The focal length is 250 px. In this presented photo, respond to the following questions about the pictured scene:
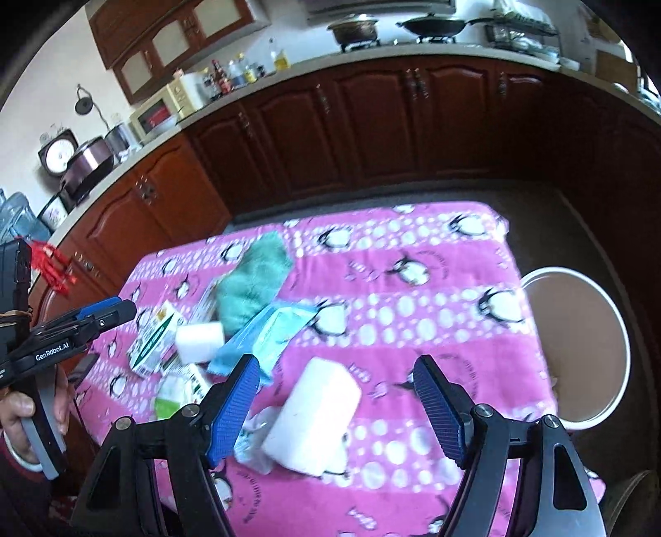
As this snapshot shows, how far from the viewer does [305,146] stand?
1.104 meters

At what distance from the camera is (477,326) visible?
8.84 inches

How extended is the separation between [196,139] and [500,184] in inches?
66.08

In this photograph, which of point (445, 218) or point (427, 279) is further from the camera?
point (445, 218)

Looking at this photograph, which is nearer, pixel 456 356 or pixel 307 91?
pixel 456 356

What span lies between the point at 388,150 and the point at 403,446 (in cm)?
123.4

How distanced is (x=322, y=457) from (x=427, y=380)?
0.402ft

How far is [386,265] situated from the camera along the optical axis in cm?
31.0

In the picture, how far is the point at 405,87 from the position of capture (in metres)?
0.800

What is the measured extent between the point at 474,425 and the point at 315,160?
1320mm

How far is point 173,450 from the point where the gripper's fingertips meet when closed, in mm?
90

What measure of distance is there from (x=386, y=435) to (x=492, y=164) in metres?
1.389

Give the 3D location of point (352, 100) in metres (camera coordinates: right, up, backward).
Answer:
(0.088, 0.857, -0.887)

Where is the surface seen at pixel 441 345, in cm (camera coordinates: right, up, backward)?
(10.5, -4.9, -22.8)

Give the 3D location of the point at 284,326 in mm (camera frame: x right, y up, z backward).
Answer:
(-52, -35, -272)

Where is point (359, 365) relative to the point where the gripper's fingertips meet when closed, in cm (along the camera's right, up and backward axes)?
(2.5, -3.3, -11.3)

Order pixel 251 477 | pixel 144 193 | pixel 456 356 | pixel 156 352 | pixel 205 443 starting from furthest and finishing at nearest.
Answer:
1. pixel 144 193
2. pixel 156 352
3. pixel 456 356
4. pixel 251 477
5. pixel 205 443

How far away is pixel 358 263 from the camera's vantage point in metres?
0.325

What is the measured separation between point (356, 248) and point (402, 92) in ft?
3.229

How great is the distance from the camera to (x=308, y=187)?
51.27 inches

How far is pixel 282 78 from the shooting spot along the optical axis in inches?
31.89

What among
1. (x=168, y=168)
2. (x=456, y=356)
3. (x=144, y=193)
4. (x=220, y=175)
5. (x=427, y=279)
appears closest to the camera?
(x=456, y=356)

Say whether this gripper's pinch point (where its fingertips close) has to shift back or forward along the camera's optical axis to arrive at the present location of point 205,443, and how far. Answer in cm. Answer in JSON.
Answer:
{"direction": "back", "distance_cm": 6.8}

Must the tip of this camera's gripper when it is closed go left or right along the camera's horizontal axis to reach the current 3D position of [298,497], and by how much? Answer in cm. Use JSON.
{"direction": "left", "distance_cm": 2.8}

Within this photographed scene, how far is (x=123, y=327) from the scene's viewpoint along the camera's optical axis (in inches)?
15.86

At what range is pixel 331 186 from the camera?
4.216 feet

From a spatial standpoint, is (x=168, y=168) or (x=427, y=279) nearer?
(x=427, y=279)
